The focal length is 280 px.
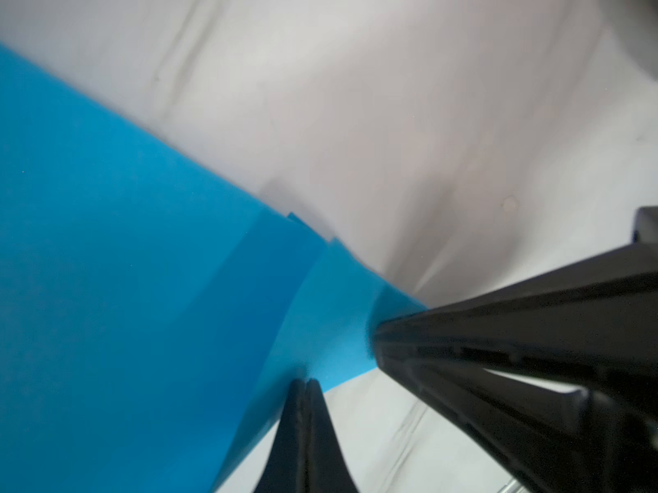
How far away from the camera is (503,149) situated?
0.116m

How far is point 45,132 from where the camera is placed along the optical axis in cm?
5.4

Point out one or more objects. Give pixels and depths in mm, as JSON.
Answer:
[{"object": "paper", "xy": [85, 277], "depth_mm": 63}]

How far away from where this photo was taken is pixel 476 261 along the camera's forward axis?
127mm

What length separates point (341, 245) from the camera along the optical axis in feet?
0.313

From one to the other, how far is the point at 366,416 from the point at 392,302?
50 millimetres

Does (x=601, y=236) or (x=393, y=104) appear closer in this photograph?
(x=393, y=104)

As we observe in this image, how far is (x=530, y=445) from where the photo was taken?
0.287 ft

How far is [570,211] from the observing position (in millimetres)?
146

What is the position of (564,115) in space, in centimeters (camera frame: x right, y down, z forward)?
(10.0, -5.3, 12.7)

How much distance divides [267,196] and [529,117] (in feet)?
0.365

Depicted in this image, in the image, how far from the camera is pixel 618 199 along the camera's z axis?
0.161m

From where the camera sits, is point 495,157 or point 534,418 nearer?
point 534,418

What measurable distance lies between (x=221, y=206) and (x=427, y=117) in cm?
7.4

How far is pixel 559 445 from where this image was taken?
8.8 cm

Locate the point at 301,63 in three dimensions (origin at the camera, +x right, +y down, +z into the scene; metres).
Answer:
(-0.008, -0.047, 0.075)

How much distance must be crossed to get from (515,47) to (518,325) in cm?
9.4

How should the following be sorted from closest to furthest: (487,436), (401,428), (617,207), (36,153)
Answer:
(36,153) → (487,436) → (401,428) → (617,207)
